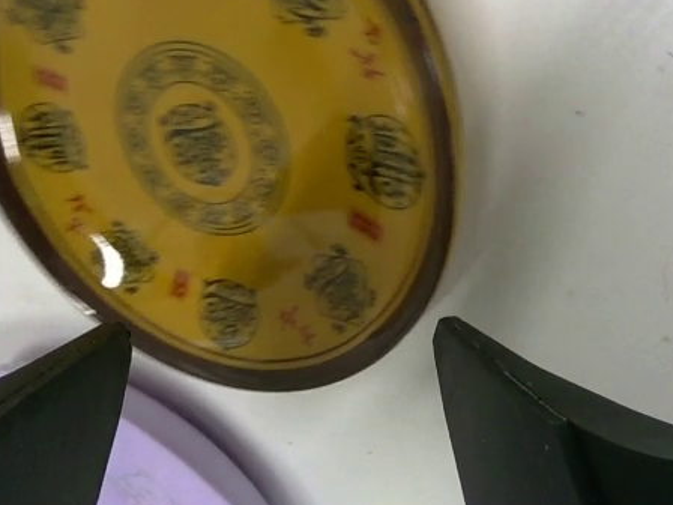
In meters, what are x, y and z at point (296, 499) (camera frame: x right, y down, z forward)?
(-0.017, 0.104, 0.248)

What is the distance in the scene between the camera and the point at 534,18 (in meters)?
0.123

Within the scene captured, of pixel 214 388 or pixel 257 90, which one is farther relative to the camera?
pixel 214 388

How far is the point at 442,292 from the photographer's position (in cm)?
16.6

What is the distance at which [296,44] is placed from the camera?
134mm

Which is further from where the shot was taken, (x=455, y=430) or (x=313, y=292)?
(x=313, y=292)

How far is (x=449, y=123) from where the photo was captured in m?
0.125

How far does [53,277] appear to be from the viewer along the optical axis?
0.193 metres

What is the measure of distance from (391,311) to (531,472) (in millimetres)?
69

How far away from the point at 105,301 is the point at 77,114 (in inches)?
2.46

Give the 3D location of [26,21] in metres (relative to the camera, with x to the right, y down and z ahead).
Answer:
(-0.084, -0.062, 0.155)

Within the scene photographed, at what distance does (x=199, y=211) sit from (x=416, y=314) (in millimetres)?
69

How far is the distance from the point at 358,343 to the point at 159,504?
190 mm

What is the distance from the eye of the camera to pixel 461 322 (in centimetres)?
13.8

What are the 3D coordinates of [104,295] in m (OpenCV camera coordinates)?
(-0.078, 0.014, 0.194)

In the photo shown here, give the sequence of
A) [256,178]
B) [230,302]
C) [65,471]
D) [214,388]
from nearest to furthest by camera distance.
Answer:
[65,471]
[256,178]
[230,302]
[214,388]

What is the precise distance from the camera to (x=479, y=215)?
0.150 meters

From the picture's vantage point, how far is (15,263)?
9.32 inches

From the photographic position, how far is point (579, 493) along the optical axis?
0.074m

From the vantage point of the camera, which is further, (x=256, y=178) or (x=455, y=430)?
(x=256, y=178)

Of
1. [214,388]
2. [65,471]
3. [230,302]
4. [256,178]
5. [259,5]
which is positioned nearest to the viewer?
[65,471]

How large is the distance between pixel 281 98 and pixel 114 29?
4.8 centimetres

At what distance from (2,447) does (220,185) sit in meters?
0.095
